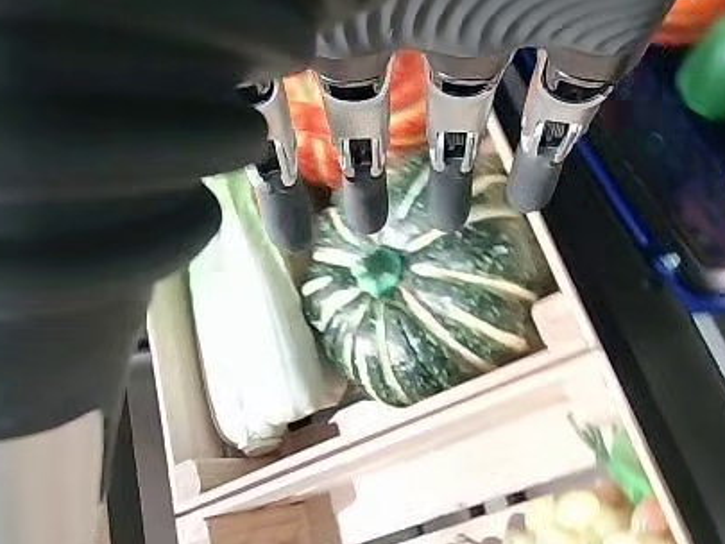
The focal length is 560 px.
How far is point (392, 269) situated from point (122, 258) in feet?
1.338

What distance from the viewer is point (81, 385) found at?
6.3cm

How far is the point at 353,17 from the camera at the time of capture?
0.263ft

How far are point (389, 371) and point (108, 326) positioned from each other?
39.6cm

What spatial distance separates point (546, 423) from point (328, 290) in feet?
0.754

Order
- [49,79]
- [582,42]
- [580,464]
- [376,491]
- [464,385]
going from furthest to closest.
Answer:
[376,491]
[580,464]
[464,385]
[582,42]
[49,79]

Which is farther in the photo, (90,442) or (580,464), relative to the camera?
(580,464)

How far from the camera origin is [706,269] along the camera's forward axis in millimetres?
395

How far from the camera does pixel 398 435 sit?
419 millimetres

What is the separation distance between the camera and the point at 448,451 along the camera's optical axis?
522 mm

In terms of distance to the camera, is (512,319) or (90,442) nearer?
(90,442)

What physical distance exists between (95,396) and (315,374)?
443 mm

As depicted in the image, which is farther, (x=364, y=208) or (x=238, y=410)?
(x=238, y=410)

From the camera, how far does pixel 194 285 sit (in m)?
0.577

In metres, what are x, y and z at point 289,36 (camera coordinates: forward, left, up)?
(0.066, 0.008, 0.025)

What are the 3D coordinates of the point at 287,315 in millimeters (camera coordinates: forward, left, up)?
(512, 66, -39)

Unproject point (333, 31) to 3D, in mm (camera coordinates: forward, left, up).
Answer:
(88, 4, 34)

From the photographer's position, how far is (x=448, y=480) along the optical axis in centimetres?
51.5

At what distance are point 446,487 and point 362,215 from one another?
40.3cm

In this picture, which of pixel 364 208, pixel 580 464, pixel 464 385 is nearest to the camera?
pixel 364 208

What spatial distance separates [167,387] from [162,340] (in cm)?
4.8

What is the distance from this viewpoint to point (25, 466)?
2.46 inches

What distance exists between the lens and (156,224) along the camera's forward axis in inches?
2.52
